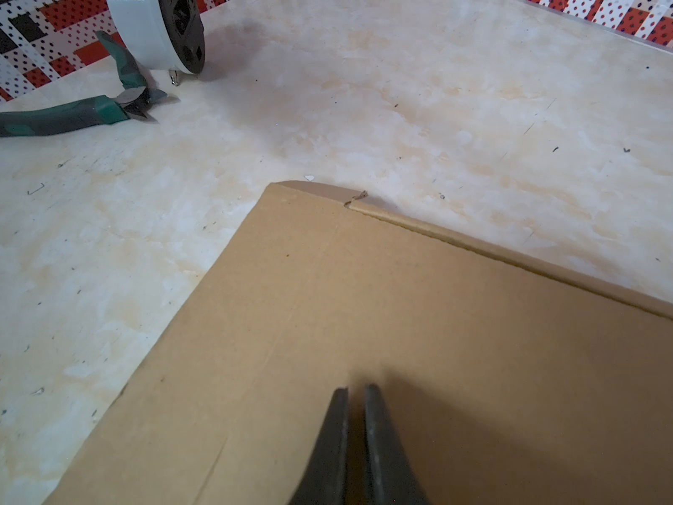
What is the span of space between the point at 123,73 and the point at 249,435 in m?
0.347

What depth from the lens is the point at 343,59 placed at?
288 millimetres

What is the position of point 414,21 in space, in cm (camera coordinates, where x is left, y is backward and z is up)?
(-8.8, -30.6, 24.2)

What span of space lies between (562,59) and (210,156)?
12.90 inches

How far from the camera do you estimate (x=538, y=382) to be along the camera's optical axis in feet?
0.306

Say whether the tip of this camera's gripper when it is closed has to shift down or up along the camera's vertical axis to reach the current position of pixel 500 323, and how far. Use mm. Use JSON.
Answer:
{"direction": "up", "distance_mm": 24}

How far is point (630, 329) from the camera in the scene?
0.312 ft

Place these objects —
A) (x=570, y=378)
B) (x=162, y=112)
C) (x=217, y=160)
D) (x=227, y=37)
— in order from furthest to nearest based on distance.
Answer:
(x=227, y=37) > (x=162, y=112) > (x=217, y=160) > (x=570, y=378)

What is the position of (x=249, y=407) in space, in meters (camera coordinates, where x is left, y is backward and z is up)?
(0.031, -0.104, -0.052)

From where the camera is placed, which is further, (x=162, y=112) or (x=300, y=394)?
(x=162, y=112)

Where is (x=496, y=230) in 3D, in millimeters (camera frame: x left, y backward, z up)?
(-104, -177, 13)

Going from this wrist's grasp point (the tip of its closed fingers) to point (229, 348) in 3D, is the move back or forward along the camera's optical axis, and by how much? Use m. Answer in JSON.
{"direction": "forward", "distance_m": 0.021}

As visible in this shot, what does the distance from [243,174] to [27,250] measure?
16.4cm

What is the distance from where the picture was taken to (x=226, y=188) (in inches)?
8.91

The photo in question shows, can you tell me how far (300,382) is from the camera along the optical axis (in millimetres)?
105

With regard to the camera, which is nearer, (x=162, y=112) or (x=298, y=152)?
(x=298, y=152)

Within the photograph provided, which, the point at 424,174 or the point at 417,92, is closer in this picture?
the point at 424,174

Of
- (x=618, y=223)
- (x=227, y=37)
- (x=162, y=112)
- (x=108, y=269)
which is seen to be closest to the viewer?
(x=618, y=223)

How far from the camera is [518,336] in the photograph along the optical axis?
0.100 m

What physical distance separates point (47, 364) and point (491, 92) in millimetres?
367

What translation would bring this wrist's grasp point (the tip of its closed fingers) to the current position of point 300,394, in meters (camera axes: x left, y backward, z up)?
(0.017, -0.008, 0.001)

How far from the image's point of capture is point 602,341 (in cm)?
9.5

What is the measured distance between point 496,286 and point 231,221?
17.5 centimetres

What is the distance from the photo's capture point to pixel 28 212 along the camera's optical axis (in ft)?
0.797

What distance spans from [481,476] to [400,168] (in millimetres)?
177

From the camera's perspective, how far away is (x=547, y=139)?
0.673ft

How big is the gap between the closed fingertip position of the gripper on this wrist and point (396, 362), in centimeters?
2.2
